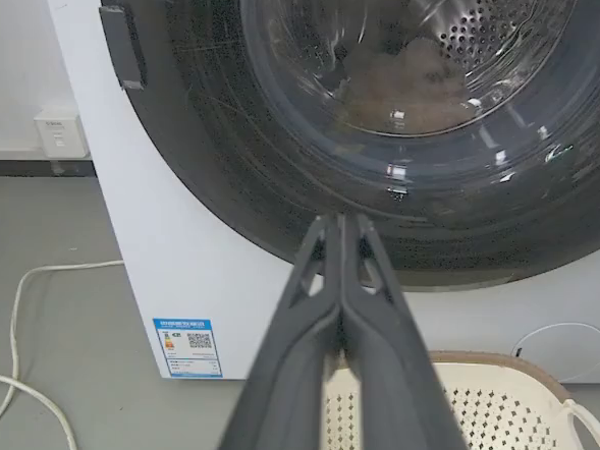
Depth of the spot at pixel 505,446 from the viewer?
Maybe 55cm.
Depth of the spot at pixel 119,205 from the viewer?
Maybe 51cm.
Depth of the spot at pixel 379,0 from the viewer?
Maybe 40cm.
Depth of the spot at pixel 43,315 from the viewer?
Maybe 83cm.
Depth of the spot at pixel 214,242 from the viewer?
Maybe 53cm.
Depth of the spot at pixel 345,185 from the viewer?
Maybe 46cm.
